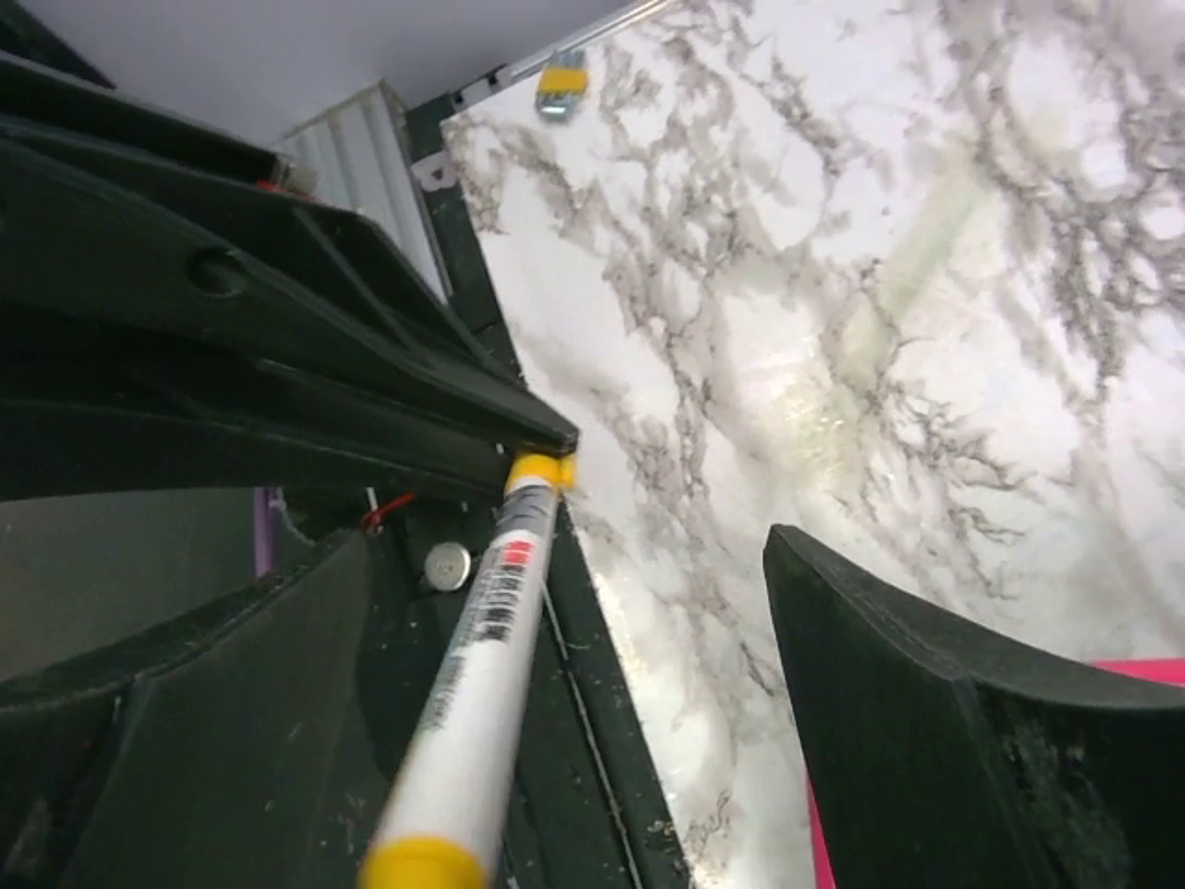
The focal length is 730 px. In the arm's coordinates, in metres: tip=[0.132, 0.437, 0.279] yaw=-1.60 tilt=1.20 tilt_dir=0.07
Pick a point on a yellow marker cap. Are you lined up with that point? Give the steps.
Yellow marker cap: at (417, 862)
Where the gripper would land if lowered vertically: (567, 544)
Gap right in the image ≈ 0.010 m, after correcting for the viewing angle (in raw pixels, the point is left of the landing spot)
Gap up in the image ≈ -0.043 m
Image right, in the arm's axes = (cos(yaw), sin(yaw)) = (cos(-1.60), sin(-1.60)) = (-0.029, -1.000)
Image up, in the arm's axes = (-sin(yaw), cos(yaw)) = (1.000, -0.029)
Move = gap right * image right + gap up * image up = 0.010 * (-0.029, -1.000) + (-0.043) * (1.000, -0.029) = (-0.043, -0.009) m
Goal = tip + move = (0.132, 0.437) + (-0.043, -0.009) = (0.089, 0.428) m
Length of the move = sqrt((-0.043)^2 + (-0.009)^2) = 0.044 m
Lined up (within 0.02 m)? 0.044 >= 0.02, so no
